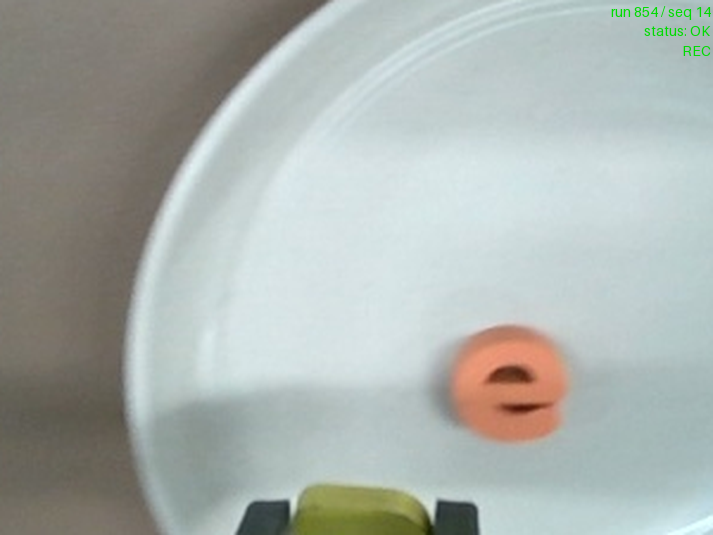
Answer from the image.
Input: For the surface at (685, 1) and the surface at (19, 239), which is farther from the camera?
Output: surface at (19, 239)
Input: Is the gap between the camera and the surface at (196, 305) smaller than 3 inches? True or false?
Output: false
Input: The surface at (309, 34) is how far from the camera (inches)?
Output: 6.3
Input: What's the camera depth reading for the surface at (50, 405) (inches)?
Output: 8.6
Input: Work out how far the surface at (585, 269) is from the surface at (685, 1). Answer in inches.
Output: 2.4
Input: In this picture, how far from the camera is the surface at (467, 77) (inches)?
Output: 7.2
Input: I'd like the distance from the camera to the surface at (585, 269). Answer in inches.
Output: 7.8
